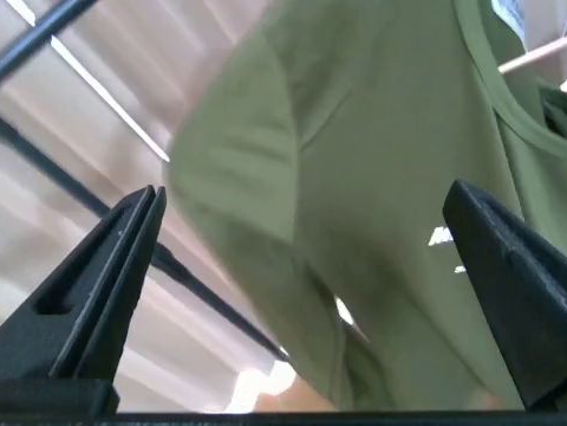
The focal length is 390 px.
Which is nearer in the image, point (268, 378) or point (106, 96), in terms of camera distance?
point (106, 96)

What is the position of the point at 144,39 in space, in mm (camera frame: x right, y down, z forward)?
(-228, -284, 622)

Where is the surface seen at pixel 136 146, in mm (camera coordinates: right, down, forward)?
(-265, -121, 685)

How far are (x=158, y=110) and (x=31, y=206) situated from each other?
0.272 meters

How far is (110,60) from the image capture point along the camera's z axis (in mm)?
613

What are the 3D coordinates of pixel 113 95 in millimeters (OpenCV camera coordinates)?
(-284, -197, 635)

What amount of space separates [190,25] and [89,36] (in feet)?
0.531

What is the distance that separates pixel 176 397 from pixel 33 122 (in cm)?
76.8

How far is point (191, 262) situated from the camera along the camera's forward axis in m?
0.868

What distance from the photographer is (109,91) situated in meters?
0.630

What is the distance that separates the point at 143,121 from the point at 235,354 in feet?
2.195

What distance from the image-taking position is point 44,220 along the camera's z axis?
660 mm

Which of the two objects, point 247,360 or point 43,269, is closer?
point 43,269

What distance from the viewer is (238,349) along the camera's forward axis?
1038 mm

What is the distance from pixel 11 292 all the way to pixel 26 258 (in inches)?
3.00

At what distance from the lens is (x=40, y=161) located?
42.3cm

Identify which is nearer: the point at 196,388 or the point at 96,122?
the point at 96,122

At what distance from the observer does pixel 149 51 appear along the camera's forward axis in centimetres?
63.3

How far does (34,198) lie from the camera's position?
642 mm

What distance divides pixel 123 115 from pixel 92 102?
5.1cm

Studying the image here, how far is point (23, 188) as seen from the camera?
62.9 cm
